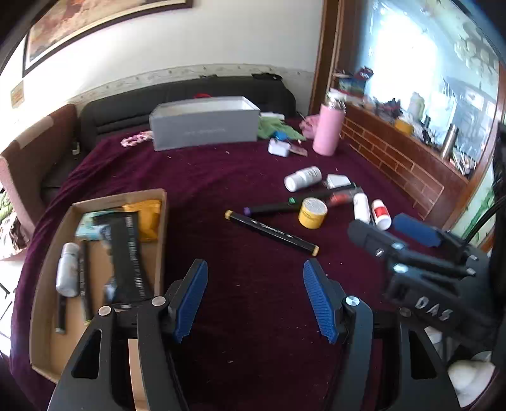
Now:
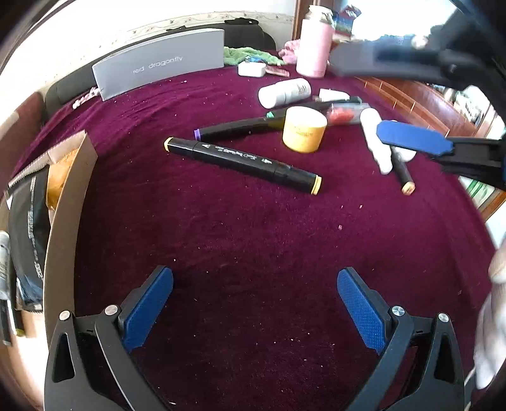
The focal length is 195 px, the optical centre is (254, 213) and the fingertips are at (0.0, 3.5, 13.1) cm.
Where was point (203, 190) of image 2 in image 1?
[251, 248]
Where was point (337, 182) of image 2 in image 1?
[329, 249]
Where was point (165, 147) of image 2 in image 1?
[226, 217]
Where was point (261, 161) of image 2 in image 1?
[285, 235]
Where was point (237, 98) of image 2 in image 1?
[269, 179]
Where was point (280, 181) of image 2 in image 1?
[295, 247]
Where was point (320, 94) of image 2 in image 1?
[327, 179]
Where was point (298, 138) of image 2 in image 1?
[308, 220]
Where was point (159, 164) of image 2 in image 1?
[221, 227]
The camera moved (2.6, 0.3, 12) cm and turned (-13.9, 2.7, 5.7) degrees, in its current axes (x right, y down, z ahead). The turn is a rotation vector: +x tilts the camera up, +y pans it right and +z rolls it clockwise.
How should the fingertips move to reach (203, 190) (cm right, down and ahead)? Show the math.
Match in image 1: (251, 248)
Lens distortion: too large to triangulate
Depth ≈ 14.8 cm
Right of the camera = (x - centre x) · depth / focal length = (203 - 254) · 14.8 / 195 = -3.9 cm
Down from the camera = (y - centre y) · depth / focal length = (190 - 213) · 14.8 / 195 = -1.7 cm
Offset = (right, down, depth) - fingertips = (-3.9, -1.7, 14.8) - (0.0, 3.5, 13.1) = (-3.9, -5.2, 1.7) cm
Between the fingers? no
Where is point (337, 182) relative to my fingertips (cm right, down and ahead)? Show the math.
Match in image 1: (329, 249)
Lens distortion: small
With the camera's turn undone = (329, 249) rotated by (13.9, -2.7, -5.7) degrees = (319, 194)
Parallax in x = 319 - 337 = -18 px
Pixels from centre = 319 - 254 = 65 px
Depth = (focal length · move right - pixels from centre · move ahead) / parallax = (195 · 2.6 - 65 · 12) / (-18) = (507 - 780) / (-18) = -273 / (-18) = 15.2 cm
Right of the camera ≈ 7.1 cm
Down from the camera ≈ -2.6 cm
Offset = (right, down, depth) - fingertips = (7.1, -2.6, 15.2) - (0.0, 3.5, 13.1) = (7.1, -6.1, 2.1) cm
Between the fingers? no
